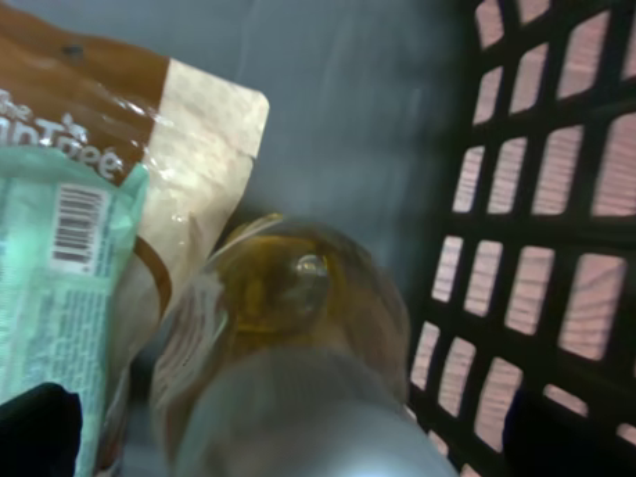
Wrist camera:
(1) What tool-frame translation puts the tip on the basket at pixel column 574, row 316?
[A] 8 cm to the right, then 1 cm up, then 3 cm forward [B] 8 cm to the left, then 1 cm up, then 3 cm forward
Solution: [A] 8 cm to the right, then 1 cm up, then 3 cm forward
